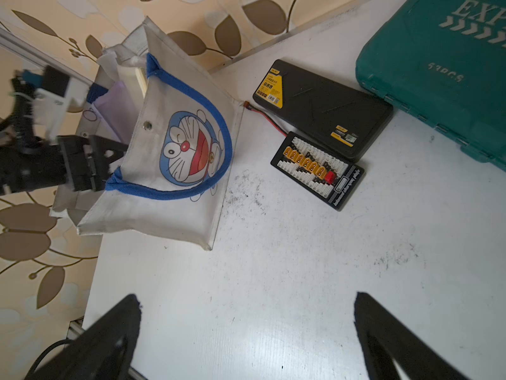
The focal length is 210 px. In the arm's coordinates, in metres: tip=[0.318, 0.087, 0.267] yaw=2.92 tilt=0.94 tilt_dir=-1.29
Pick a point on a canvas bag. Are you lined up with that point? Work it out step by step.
Canvas bag: pixel (163, 195)
Where the gripper would land if it went straight down: (344, 278)
Offset right in the image ≈ -0.197 m
Offset up in the image ≈ 0.102 m
Image right, in the arm's axes = (cos(yaw), sin(yaw)) = (cos(2.92), sin(2.92)) = (-0.976, 0.220)
Image up, in the arm's axes = (-sin(yaw), cos(yaw)) = (-0.220, -0.976)
Move = offset right * image right + offset up * image up = -0.197 * (-0.976, 0.220) + 0.102 * (-0.220, -0.976) = (0.170, -0.143) m
Goal = tip + move = (0.318, 0.087) + (0.170, -0.143) = (0.488, -0.056) m
Length of the move = sqrt(0.170^2 + (-0.143)^2) = 0.222 m
Lined up (within 0.02 m)? 0.222 >= 0.02, so no
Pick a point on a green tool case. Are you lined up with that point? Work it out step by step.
Green tool case: pixel (449, 61)
Where the gripper would land if it went straight down: (344, 278)
Offset right in the image ≈ 0.152 m
Offset up in the image ≈ 0.225 m
Image right, in the arm's axes = (cos(yaw), sin(yaw)) = (cos(2.92), sin(2.92)) = (-0.976, 0.220)
Image up, in the arm's axes = (-sin(yaw), cos(yaw)) = (-0.220, -0.976)
Move = offset right * image right + offset up * image up = 0.152 * (-0.976, 0.220) + 0.225 * (-0.220, -0.976) = (-0.198, -0.186) m
Goal = tip + move = (0.318, 0.087) + (-0.198, -0.186) = (0.120, -0.099) m
Length of the move = sqrt((-0.198)^2 + (-0.186)^2) = 0.272 m
Lined up (within 0.02 m)? 0.272 >= 0.02, so no
